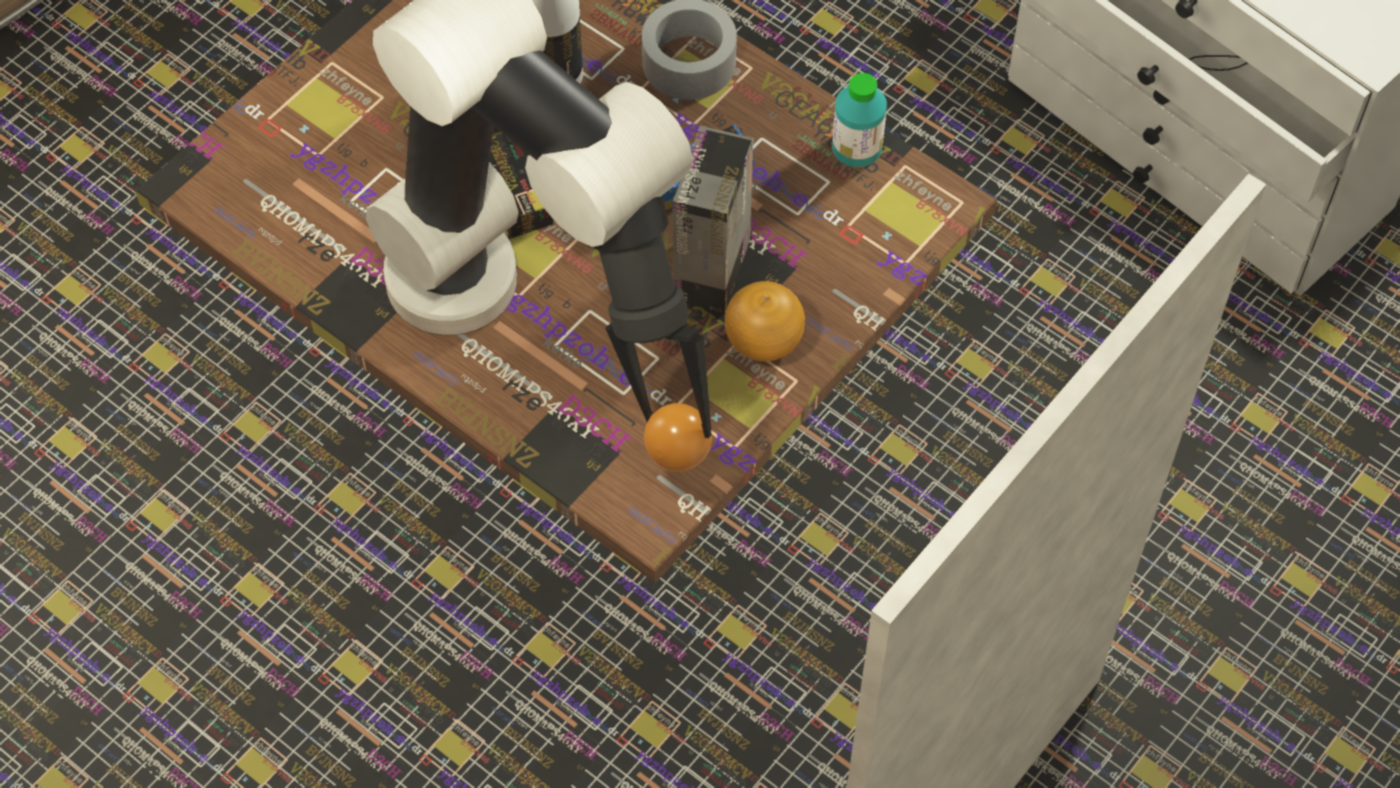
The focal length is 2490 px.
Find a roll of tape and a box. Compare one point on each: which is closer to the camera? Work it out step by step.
Roll of tape: pixel (689, 25), depth ≈ 283.1 cm
Box: pixel (713, 218), depth ≈ 250.9 cm
Depths: 250.9 < 283.1
Closer: box
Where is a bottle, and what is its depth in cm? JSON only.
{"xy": [859, 122], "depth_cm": 268.6}
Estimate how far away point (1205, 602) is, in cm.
347.4
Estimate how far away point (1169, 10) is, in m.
3.633
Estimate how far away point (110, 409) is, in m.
3.630
